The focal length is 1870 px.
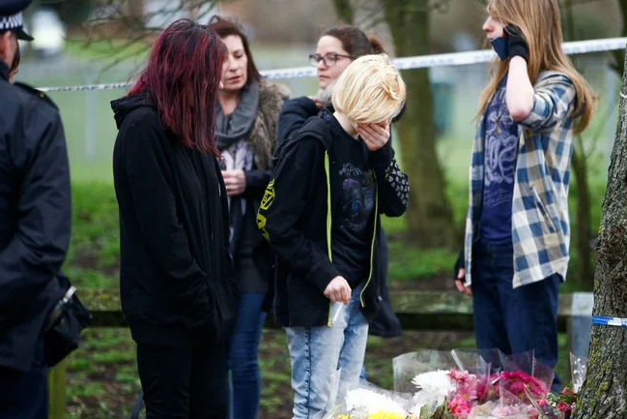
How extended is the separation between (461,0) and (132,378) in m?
12.2

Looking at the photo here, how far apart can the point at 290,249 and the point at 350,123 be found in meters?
0.58

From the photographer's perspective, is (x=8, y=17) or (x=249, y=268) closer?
(x=8, y=17)

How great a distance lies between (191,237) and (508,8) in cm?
203

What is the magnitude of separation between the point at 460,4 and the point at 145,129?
22285 millimetres

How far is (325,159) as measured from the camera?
687cm

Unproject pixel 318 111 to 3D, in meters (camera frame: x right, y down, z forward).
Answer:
(0.02, -0.41, 7.95)

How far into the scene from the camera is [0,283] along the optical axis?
5281mm

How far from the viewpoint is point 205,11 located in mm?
12025

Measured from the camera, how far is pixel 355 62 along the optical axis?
6.87 m

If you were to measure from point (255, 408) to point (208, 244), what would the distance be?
195cm

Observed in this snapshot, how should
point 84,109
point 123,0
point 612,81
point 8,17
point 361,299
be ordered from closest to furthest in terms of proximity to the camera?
point 8,17, point 361,299, point 123,0, point 612,81, point 84,109

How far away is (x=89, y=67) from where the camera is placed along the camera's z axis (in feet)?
63.0

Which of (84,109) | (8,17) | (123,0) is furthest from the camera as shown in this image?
(84,109)

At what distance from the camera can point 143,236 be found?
6191 millimetres

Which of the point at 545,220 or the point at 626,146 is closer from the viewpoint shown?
the point at 626,146

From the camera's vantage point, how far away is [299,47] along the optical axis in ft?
216

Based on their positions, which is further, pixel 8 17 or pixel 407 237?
pixel 407 237

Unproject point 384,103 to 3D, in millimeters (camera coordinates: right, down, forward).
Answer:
(255, -385, 6780)

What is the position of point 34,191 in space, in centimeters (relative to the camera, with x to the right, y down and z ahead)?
(-81, -5, 542)

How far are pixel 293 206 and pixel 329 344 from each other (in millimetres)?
555

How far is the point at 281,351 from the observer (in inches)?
532

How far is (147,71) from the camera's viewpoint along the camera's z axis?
6404 mm
